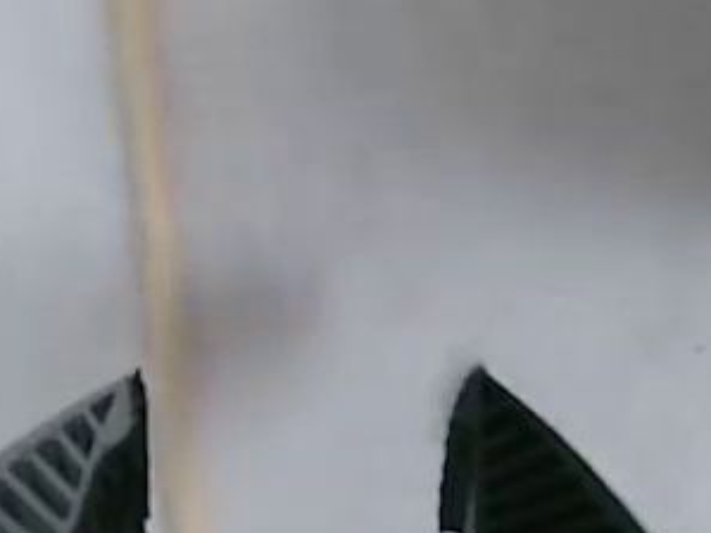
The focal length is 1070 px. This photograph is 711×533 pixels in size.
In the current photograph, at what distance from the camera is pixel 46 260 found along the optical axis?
6.41 inches

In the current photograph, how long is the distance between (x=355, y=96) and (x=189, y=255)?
35mm

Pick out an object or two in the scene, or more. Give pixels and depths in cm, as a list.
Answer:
- chopstick [129, 8]: 15.2 cm

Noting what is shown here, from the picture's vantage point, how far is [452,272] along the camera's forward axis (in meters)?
0.157

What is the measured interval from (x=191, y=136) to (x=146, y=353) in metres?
0.035

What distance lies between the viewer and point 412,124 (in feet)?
0.500

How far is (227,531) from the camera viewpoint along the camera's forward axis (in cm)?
17.0

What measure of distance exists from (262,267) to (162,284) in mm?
16

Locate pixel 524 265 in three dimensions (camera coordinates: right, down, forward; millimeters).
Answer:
(23, 0, 156)

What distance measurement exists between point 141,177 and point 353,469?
2.15 inches

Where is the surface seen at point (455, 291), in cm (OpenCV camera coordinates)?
(1.4, 0.4, 15.7)

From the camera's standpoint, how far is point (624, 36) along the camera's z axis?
14.7 centimetres

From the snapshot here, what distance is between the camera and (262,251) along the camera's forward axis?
0.159 m

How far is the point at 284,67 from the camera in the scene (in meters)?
0.152

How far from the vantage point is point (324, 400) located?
163 mm
